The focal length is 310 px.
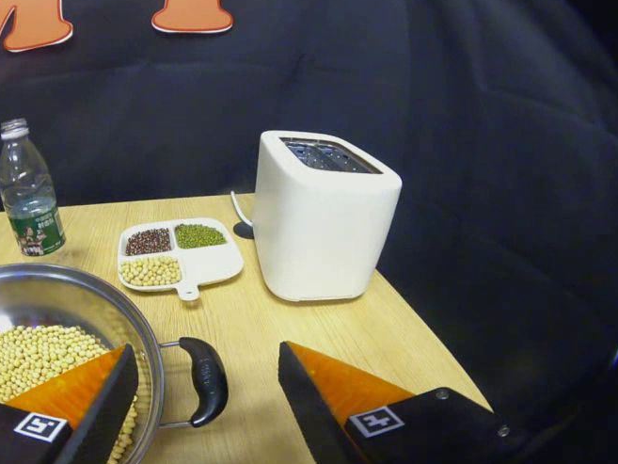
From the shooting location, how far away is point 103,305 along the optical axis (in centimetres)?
18.5

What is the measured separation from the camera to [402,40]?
1.992ft

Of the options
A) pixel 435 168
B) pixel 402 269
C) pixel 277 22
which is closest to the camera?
pixel 277 22

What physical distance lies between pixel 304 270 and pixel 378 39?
67.0 cm

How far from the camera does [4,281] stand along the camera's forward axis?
15.8cm

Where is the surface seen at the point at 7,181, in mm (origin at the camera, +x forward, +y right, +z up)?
(165, -263, 52)

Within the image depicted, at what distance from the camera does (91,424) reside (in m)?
0.059

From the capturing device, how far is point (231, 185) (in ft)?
2.041

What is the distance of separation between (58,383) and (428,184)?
30.20 inches

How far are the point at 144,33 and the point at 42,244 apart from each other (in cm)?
46.5

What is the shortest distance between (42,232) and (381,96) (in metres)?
0.737

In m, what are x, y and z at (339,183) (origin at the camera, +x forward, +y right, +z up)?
(0.250, 0.027, 0.045)

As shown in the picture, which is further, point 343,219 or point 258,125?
point 258,125

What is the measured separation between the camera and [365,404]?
0.094 meters

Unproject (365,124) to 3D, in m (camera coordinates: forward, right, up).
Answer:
(0.678, 0.152, 0.280)

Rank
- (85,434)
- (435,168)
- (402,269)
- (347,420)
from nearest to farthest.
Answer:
(85,434) < (347,420) < (435,168) < (402,269)

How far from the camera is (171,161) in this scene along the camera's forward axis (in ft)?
1.751

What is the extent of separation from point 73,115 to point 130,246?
1.103ft

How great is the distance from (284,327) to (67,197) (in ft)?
1.722

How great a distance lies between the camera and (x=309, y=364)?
12.7 centimetres

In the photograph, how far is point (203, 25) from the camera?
42.0cm

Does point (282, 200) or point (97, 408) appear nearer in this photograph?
point (97, 408)
